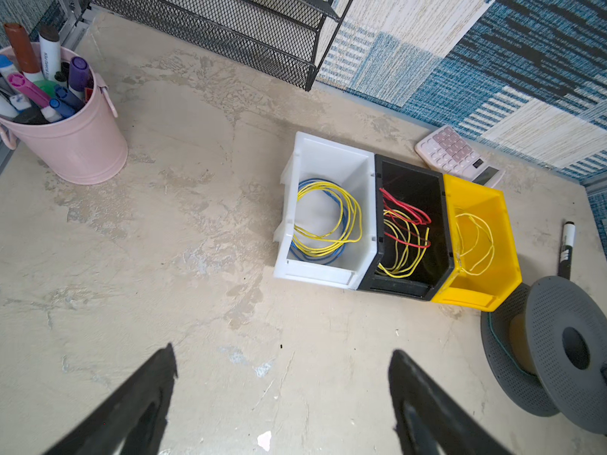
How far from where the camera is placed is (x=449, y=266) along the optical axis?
0.365m

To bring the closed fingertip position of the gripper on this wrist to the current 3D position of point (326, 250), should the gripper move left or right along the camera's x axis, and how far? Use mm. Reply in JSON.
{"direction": "right", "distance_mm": 39}

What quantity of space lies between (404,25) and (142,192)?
48.1 cm

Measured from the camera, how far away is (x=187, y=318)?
30.7 centimetres

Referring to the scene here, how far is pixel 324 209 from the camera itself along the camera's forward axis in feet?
1.339

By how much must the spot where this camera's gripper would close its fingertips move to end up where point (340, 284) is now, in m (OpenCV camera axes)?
(0.057, 0.024, 0.259)

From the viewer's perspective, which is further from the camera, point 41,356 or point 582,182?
point 582,182

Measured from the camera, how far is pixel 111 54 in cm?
36.9

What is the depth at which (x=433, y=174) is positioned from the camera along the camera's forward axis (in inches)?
16.05

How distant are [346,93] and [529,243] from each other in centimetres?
47.3

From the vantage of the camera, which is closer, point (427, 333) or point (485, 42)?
point (427, 333)

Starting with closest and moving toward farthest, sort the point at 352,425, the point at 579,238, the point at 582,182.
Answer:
the point at 352,425 < the point at 579,238 < the point at 582,182

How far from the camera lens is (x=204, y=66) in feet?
1.376

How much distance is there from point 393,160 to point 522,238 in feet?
1.218

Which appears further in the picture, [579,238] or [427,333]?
[579,238]

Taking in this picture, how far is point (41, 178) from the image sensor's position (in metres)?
0.291

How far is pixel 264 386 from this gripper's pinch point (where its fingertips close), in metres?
0.263

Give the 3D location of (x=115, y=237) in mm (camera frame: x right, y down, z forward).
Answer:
(-239, 12, 302)

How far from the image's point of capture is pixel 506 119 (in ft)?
1.909

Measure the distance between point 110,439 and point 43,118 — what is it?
0.294 meters

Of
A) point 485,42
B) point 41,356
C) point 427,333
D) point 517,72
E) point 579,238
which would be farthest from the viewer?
point 579,238

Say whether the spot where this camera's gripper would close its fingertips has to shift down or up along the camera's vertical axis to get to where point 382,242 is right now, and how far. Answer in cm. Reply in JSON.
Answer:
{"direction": "up", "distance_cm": 3.0}

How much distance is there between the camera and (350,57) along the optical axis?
0.478m

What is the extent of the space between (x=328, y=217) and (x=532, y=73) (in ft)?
1.486

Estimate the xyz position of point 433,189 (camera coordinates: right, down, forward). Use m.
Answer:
(0.200, -0.057, 0.413)

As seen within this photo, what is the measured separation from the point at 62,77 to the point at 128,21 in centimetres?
24.1

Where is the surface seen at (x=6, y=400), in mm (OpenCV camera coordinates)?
(-295, 162, 232)
